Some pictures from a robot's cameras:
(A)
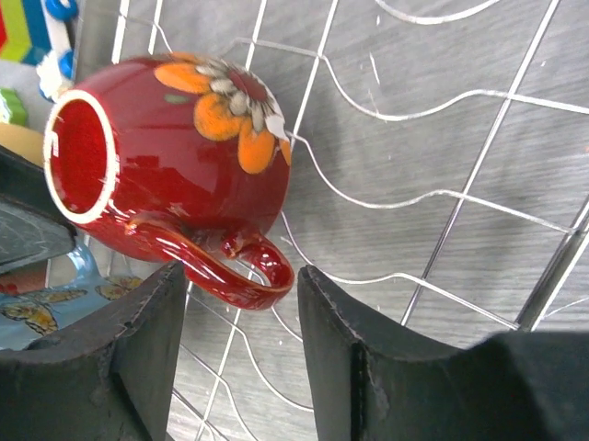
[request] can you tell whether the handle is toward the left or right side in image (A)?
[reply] Left.
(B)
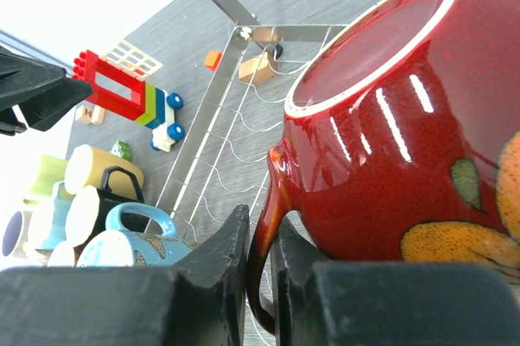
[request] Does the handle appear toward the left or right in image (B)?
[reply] Left.
